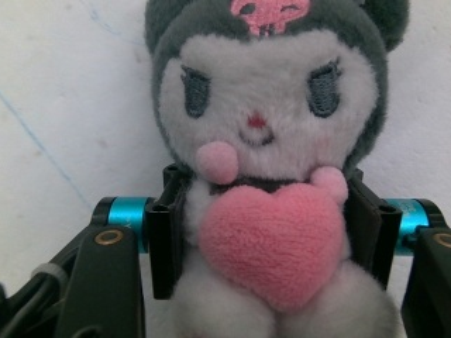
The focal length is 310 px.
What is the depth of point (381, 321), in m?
0.060
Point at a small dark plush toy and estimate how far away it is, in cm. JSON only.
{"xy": [269, 66], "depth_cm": 5.8}
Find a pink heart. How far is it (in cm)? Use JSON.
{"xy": [272, 234], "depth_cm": 5.5}
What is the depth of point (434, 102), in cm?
11.4
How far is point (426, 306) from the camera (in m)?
0.065
